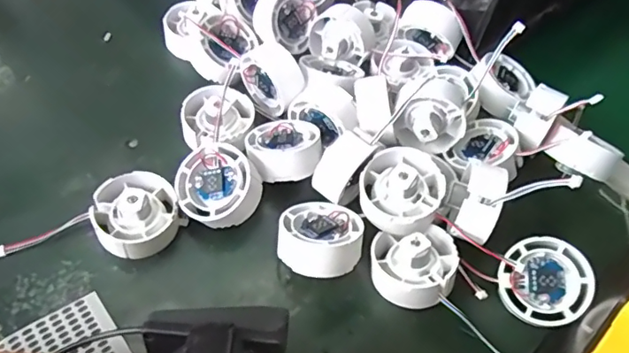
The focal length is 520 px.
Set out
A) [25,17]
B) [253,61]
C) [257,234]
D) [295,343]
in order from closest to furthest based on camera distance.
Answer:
1. [295,343]
2. [257,234]
3. [253,61]
4. [25,17]

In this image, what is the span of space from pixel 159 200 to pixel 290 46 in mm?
182

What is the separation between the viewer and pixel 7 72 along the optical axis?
0.443 meters

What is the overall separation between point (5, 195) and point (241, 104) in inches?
7.15

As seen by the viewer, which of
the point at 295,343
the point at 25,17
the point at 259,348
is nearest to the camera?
the point at 259,348

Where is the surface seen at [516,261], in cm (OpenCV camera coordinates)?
(13.0, 5.5, 33.9)

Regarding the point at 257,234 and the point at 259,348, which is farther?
the point at 257,234

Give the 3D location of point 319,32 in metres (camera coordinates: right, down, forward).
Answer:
(0.005, -0.125, 0.454)

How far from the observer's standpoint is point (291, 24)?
0.453m

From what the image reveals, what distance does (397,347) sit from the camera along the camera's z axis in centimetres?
33.3

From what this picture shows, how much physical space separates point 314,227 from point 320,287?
0.041m

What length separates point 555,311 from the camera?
0.327m

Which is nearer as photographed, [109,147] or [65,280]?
[65,280]

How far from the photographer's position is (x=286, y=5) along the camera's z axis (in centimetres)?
44.3

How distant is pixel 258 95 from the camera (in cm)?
43.7

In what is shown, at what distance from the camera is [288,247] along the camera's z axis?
32.9 cm

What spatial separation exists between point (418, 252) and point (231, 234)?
128 mm

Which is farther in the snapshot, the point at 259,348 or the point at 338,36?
the point at 338,36

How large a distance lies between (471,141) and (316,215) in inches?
5.51

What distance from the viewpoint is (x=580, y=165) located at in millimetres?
387

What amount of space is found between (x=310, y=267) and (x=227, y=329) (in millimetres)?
85

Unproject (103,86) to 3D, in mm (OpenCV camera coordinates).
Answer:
(-176, -75, 433)

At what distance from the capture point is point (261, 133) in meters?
0.389
